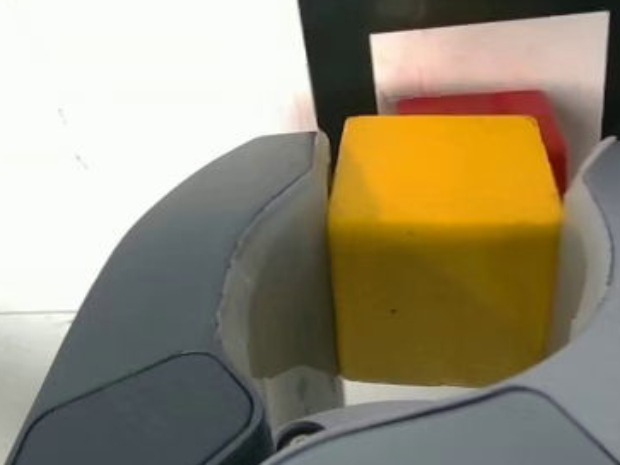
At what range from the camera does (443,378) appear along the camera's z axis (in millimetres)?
125

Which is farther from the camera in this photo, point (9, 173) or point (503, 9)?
point (9, 173)

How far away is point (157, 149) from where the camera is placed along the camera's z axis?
0.206 meters

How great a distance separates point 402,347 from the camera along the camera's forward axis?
0.123m

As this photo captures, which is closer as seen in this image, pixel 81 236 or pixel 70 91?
pixel 70 91

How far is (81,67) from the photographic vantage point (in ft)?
0.637

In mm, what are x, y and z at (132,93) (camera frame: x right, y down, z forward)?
(-52, -41, 196)

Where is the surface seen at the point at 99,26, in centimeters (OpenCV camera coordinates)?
(-5.9, -5.8, 18.6)

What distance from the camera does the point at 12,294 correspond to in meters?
0.249

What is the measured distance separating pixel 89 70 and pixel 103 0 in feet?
0.072

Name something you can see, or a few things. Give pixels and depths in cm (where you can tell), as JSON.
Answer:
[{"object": "red cube", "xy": [494, 108]}, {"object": "yellow cube", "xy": [443, 241], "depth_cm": 11.0}]

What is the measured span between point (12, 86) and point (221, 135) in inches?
2.56

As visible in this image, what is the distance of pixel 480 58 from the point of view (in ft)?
0.578

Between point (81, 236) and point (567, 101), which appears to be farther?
point (81, 236)

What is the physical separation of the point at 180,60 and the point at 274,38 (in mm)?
28

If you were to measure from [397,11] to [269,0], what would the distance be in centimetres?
3.4

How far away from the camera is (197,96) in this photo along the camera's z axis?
194 millimetres

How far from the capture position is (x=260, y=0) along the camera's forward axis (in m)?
0.176
